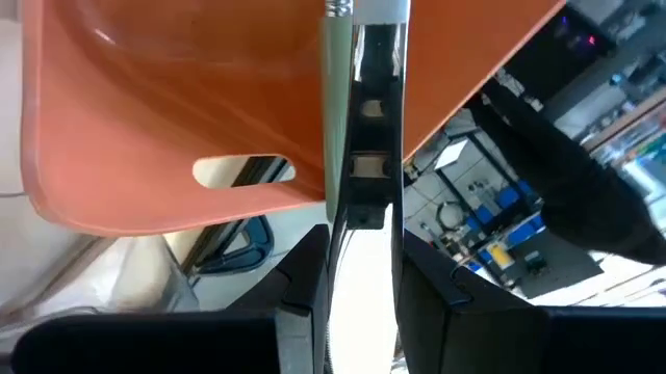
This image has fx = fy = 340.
Which sits further from the lens, the point at (31, 321) or the point at (504, 157)?
the point at (504, 157)
Which sits further from the lens, the point at (629, 20) or the point at (84, 240)?
the point at (629, 20)
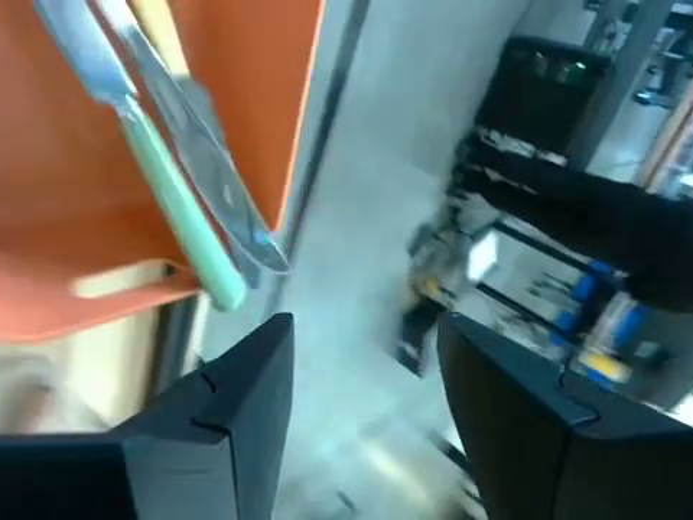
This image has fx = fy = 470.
Which sits further from the lens, the point at (368, 384) or the point at (519, 87)?
the point at (368, 384)
Which sits further from the lens, the point at (495, 101) or the point at (149, 304)?
the point at (495, 101)
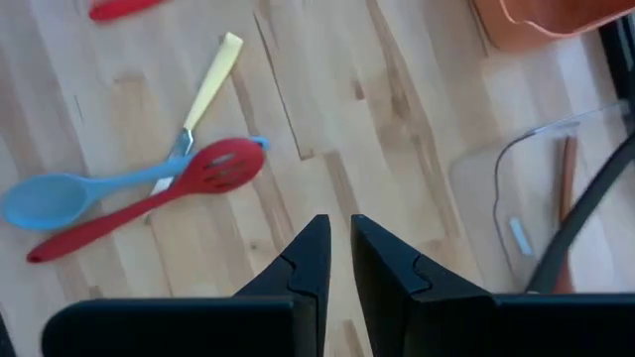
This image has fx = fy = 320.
Which sits further from the lens, the point at (451, 178) or the point at (376, 240)?
the point at (451, 178)
